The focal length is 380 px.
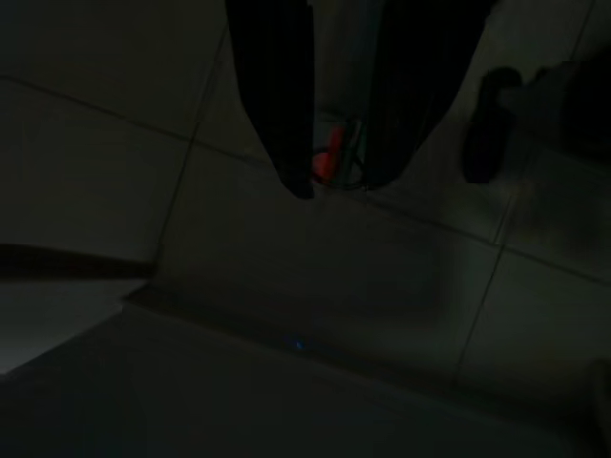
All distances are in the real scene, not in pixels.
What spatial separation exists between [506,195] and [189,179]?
533 millimetres

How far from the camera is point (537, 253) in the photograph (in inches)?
25.88

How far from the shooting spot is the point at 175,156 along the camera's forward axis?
0.62 meters

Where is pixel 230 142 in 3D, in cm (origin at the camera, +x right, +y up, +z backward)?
(-12.6, 15.6, -62.1)

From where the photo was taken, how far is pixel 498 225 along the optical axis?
64.9 cm

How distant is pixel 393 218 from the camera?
642mm

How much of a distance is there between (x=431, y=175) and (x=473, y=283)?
8.07 inches

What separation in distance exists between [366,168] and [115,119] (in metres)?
0.64

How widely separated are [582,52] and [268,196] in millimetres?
564

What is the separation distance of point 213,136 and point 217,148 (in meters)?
0.02

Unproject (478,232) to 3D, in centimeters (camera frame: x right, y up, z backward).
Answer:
(29.4, 0.9, -64.9)

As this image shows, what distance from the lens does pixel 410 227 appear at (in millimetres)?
645

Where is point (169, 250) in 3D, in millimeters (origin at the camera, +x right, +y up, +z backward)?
(-232, -22, -635)

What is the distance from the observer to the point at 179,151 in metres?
0.62

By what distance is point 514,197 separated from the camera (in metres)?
0.64

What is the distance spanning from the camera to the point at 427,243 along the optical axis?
649 mm

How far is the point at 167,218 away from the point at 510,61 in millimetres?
618

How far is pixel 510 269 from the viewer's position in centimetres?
66.0
